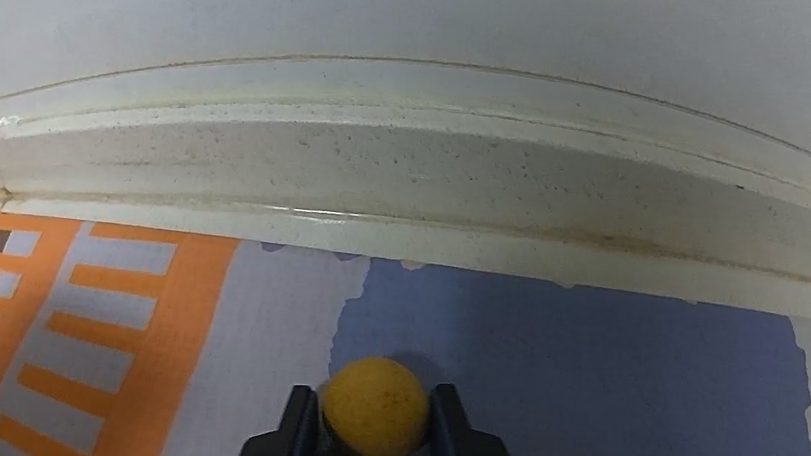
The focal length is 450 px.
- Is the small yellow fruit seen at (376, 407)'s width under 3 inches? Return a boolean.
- true
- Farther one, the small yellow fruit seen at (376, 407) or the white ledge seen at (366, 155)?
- the white ledge
